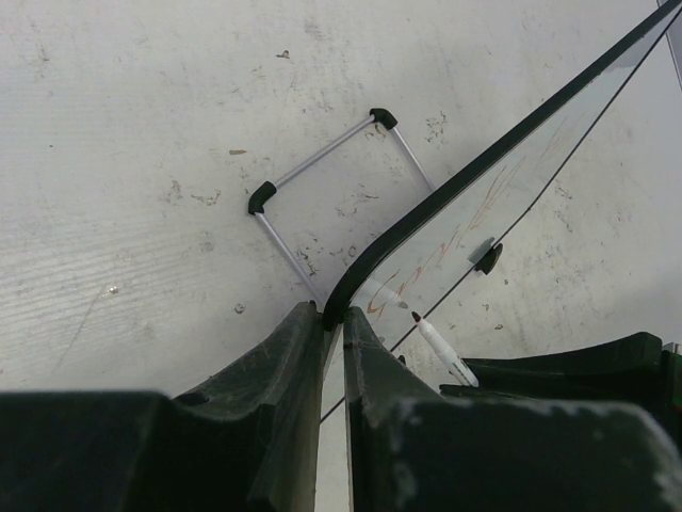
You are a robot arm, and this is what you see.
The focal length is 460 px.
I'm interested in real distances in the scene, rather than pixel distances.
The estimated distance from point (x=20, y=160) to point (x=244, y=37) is 175 millimetres.
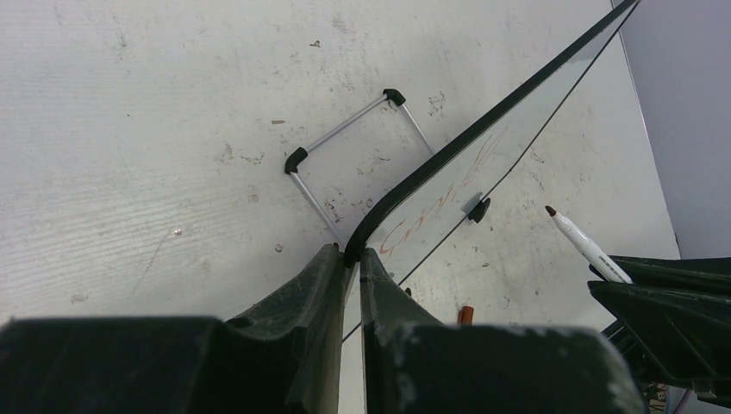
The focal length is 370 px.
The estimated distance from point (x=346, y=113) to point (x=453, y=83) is 162 millimetres.
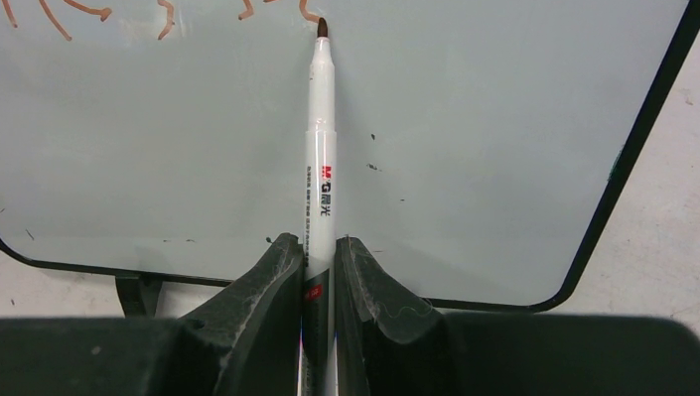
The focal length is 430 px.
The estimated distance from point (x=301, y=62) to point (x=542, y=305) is 160 millimetres.
